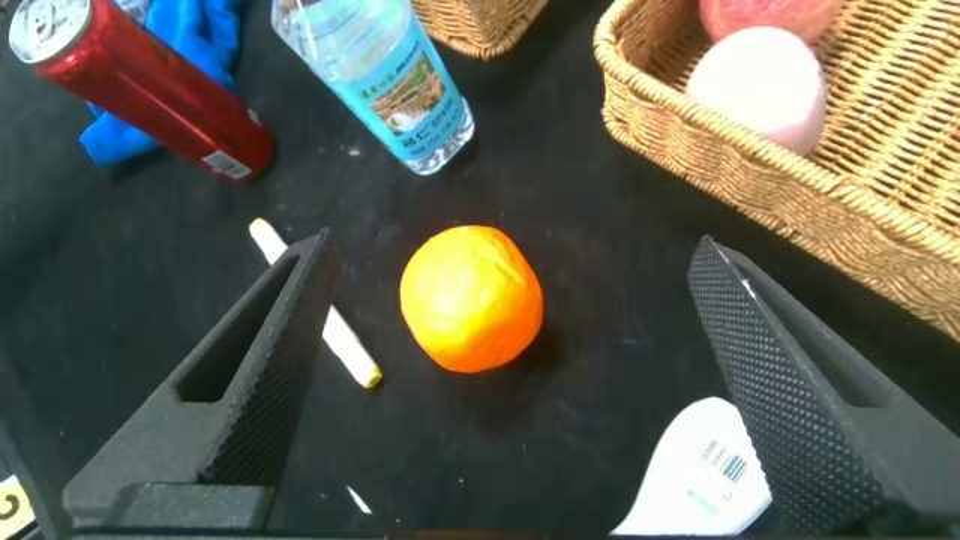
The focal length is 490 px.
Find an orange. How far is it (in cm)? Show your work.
Position in the image: (471, 297)
Edge pixels: (435, 236), (508, 364)
Size in pixels = √((508 - 435)² + (364 - 236)²) = 147 px
Actual size ≈ 7.4 cm
Depth = focal length · actual size / size in pixels = 490 · 7.4 / 147 = 24.7 cm
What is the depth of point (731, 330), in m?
0.101
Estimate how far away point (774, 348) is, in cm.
8.6
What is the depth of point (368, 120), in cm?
26.9
